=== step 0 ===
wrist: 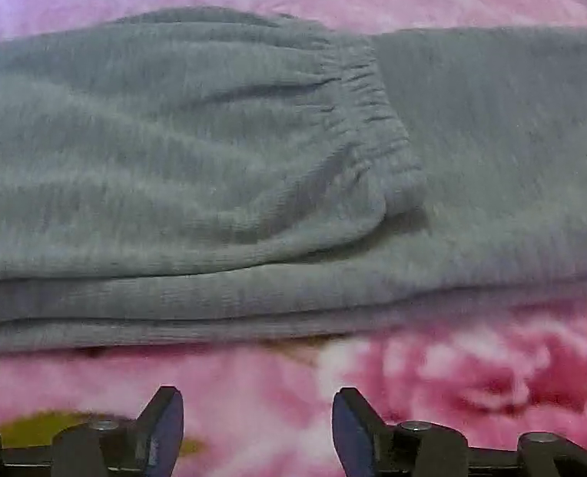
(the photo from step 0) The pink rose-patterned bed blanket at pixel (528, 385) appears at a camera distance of eight inches.
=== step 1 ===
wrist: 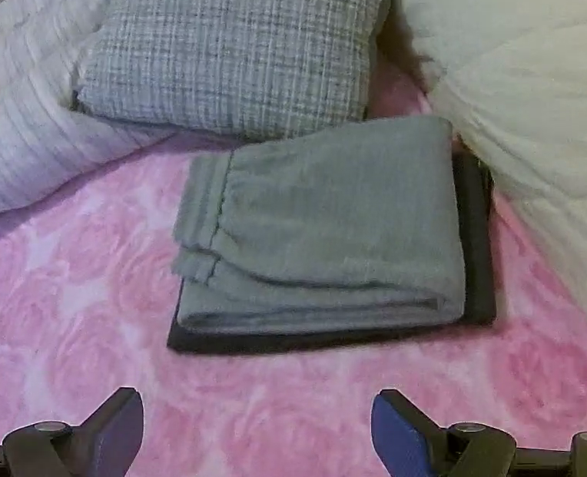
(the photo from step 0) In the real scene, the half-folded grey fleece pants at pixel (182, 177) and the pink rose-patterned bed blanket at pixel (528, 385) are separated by seven inches, point to point.
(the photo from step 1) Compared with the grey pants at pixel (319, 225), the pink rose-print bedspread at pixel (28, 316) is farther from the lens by five inches.
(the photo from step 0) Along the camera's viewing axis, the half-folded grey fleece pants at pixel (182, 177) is eleven inches out.
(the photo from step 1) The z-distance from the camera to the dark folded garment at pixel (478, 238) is twenty-two inches.
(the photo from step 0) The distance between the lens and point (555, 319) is nine inches.
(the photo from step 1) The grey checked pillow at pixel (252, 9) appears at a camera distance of twenty-seven inches.
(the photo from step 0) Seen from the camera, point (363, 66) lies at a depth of thirteen inches.
